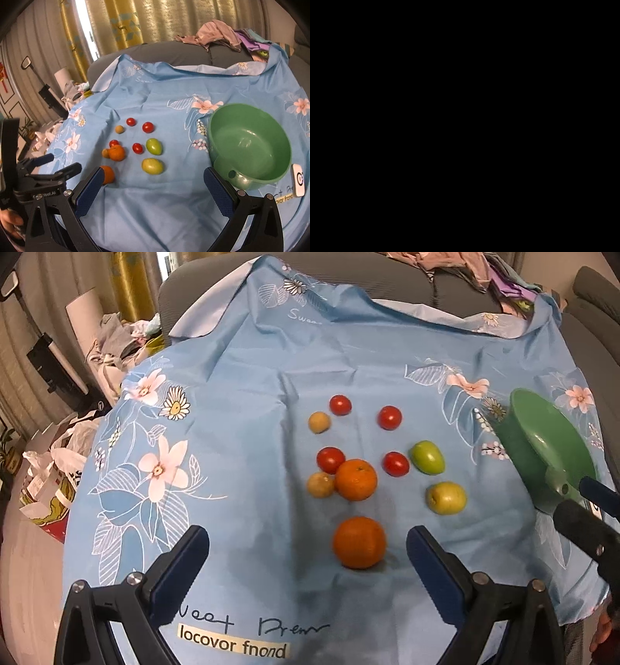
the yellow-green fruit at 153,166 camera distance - 23.0 centimetres
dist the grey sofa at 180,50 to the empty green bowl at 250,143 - 55.1 centimetres
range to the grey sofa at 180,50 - 51.2 centimetres
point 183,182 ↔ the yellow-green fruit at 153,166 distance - 6.9 centimetres
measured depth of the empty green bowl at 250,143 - 23.4 centimetres
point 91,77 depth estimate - 64.4 centimetres
